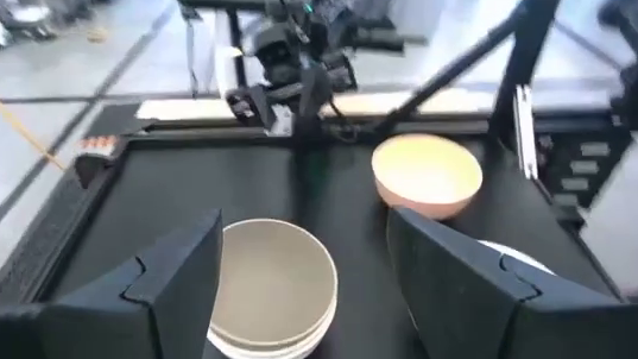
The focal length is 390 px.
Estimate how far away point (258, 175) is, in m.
0.690
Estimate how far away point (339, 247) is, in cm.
55.2
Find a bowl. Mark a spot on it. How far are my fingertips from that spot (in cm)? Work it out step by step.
Where the fingertips would meet: at (307, 226), depth ≈ 11.0 cm
Bowl: at (428, 171), depth ≈ 60.2 cm
Ahead = object depth - fingertip depth = 60.2 - 11.0 = 49.2 cm
Right of the fingertips ≈ 23.6 cm
Down from the fingertips ≈ 0.1 cm
Total distance = √(ahead² + right² + down²) = √(49.2² + 23.6² + 0.1²) = 54.6 cm
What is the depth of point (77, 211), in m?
0.632
